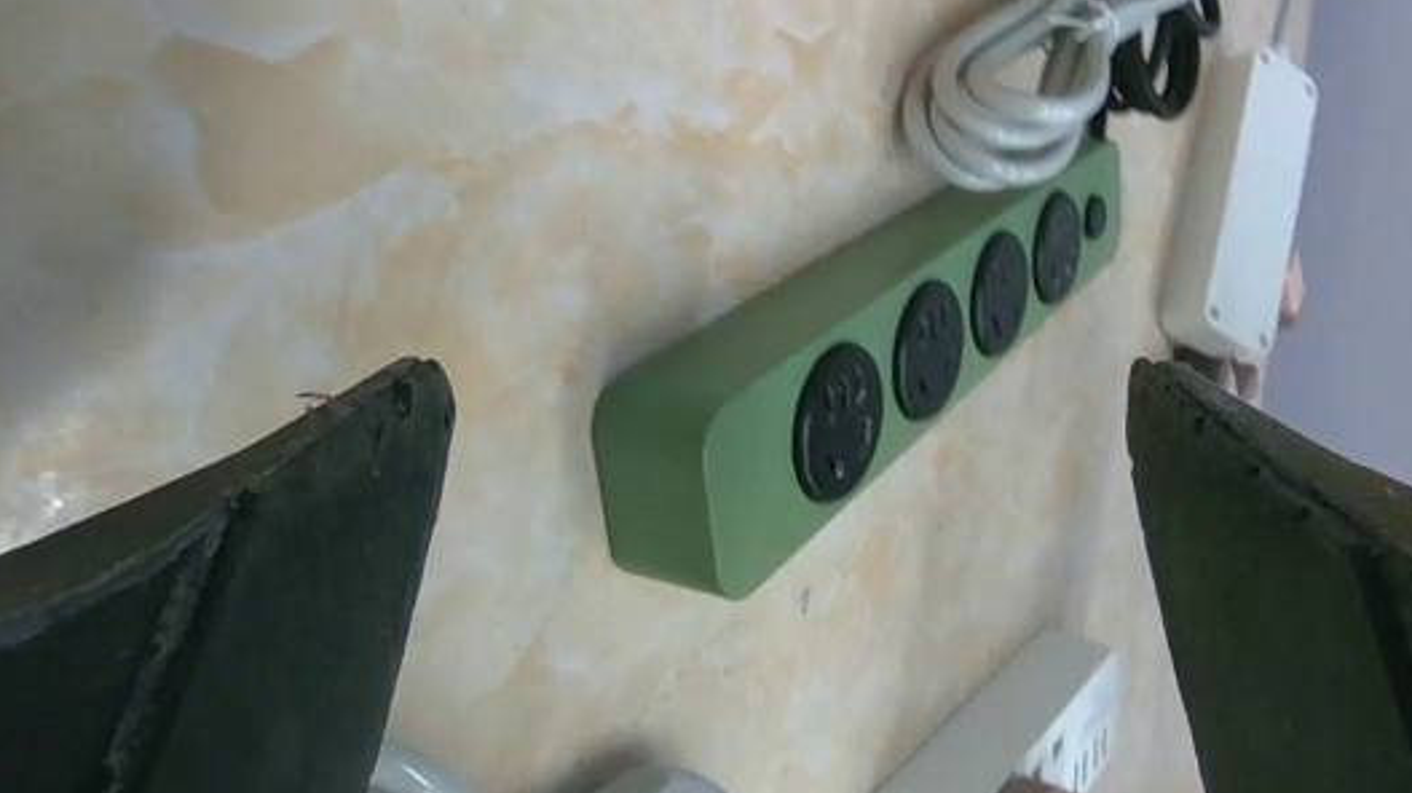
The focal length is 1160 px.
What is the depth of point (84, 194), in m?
0.15
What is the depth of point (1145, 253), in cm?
54.9
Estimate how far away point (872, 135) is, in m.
0.32
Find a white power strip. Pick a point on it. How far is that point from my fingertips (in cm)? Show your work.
Where the fingertips would meet: pixel (784, 386), depth ≈ 14.9 cm
White power strip: pixel (1220, 274), depth ≈ 55.9 cm
Forward = object depth − fingertip depth = 55.9 − 14.9 = 41.0 cm
Right of the fingertips ≈ 21.1 cm
Down from the fingertips ≈ -0.1 cm
Total distance = √(forward² + right² + down²) = √(41.0² + 21.1² + (-0.1)²) = 46.1 cm
